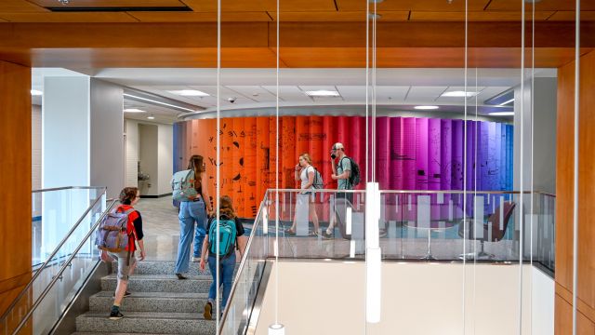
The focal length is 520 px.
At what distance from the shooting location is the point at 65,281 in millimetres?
6844

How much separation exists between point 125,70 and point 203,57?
11.7ft

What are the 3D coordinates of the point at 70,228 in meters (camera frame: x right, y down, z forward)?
(-3.30, 0.88, 7.54)

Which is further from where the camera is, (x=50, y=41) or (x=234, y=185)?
(x=234, y=185)

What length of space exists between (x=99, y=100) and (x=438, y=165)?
304 inches

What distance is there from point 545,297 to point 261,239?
3.65 m

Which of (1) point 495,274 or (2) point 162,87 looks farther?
(2) point 162,87

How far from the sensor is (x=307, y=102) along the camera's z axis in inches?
484

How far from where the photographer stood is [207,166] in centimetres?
1326

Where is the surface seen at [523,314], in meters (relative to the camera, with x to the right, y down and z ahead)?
(3.11, 2.01, 7.13)

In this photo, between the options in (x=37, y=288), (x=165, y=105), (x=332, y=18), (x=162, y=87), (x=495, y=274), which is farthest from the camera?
(x=165, y=105)

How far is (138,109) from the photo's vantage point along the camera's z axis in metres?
14.3

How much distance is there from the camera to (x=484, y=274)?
7594 mm

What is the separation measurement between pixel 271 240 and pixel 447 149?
634 centimetres

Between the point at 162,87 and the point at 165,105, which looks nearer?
the point at 162,87

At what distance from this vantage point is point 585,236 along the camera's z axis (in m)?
5.00

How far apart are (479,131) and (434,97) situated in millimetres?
2394

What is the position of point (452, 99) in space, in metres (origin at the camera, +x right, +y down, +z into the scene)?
(3.45, -1.52, 11.56)

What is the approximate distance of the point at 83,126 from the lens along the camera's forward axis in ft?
26.3

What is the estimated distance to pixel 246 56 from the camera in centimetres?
513

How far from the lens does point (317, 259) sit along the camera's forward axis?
7910 millimetres

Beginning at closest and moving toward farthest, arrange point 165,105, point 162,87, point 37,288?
point 37,288, point 162,87, point 165,105

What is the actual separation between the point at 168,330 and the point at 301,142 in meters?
6.48
